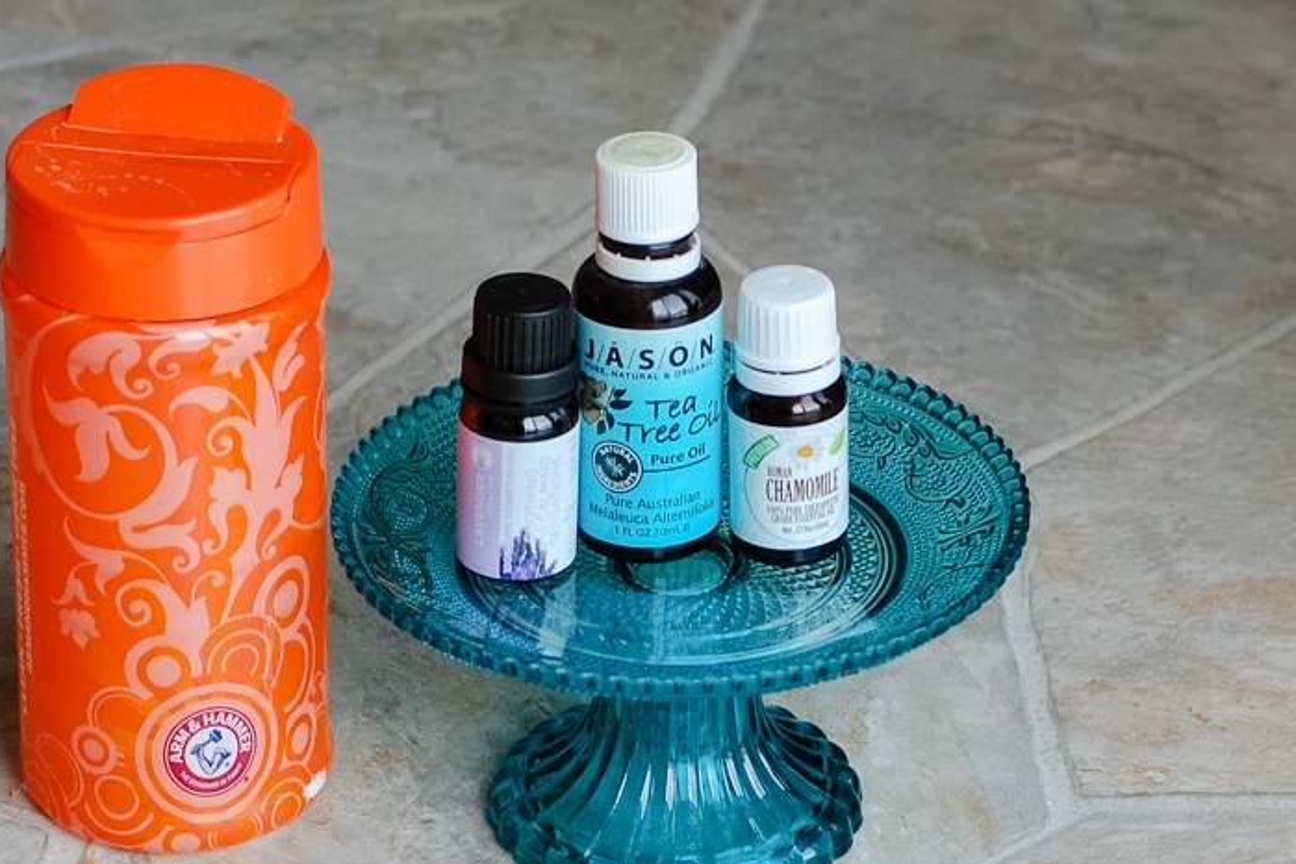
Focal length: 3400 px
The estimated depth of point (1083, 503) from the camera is 94.8 centimetres.
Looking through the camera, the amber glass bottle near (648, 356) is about 72.0 centimetres away.
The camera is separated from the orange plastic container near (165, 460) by 73.0 centimetres.
